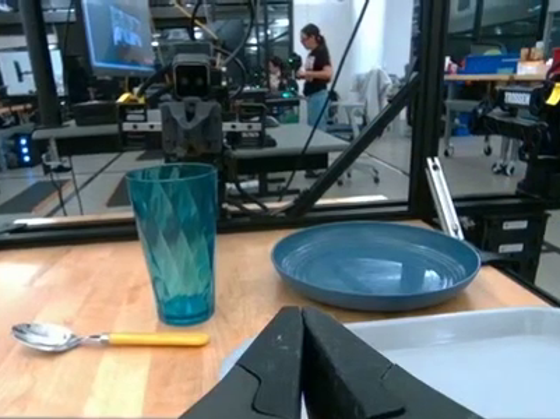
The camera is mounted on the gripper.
If a crop mistakenly cut the part of the tray at (532, 363) out of the photo, which half was kept, right or left?
Answer:
left
Would tapping the cup from the right move it closer to the middle of the image?
Answer:
no
To make more packing room between the gripper and the cup, which direction should the cup be pushed, as seen from the camera, right or left?
Answer:
left
Turning the camera which way, left or right, would succeed in moving the tray at (532, 363) toward the centre of the frame?
Answer:
right
